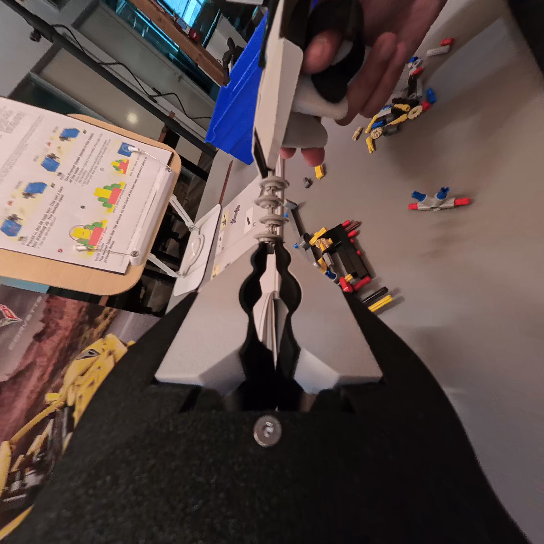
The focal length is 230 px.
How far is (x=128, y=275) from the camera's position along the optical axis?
0.397m

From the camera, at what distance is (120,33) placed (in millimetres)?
4077

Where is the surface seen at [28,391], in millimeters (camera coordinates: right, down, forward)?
(-284, 139, 267)

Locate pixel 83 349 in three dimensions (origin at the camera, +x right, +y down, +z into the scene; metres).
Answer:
(-0.261, 0.107, 0.315)

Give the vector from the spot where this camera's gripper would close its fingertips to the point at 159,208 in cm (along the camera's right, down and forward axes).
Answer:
(-21.7, -10.8, 28.9)

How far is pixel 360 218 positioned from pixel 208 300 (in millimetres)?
189

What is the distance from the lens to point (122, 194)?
17.00 inches

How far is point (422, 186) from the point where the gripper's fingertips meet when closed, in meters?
0.143

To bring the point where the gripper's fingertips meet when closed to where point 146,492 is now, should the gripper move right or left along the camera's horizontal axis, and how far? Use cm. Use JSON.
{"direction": "left", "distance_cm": 2.3}

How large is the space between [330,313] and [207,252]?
464 mm

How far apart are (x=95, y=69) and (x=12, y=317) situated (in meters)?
0.678

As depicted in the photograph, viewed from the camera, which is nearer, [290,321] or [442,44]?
[290,321]

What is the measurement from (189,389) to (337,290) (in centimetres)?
6.6

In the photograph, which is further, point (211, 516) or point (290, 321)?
point (290, 321)

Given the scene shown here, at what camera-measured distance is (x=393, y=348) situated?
0.073 metres

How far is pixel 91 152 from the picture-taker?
0.438m

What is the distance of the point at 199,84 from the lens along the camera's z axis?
4998mm

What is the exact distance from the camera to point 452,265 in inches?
6.11

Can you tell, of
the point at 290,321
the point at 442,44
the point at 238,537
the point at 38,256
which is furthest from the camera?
the point at 38,256

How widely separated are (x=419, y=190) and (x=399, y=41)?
11.5 centimetres

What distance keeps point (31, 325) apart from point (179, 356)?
1.185 ft

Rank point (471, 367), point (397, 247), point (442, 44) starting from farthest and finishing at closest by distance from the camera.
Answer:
point (442, 44), point (397, 247), point (471, 367)

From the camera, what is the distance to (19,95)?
3070 mm

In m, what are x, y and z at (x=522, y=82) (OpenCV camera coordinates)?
(0.177, -0.134, 0.161)

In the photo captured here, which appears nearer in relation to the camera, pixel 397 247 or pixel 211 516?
pixel 211 516

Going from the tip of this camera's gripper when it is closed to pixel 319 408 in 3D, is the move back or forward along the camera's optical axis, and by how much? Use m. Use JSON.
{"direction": "back", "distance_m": 0.096}

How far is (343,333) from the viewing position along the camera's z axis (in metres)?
0.078
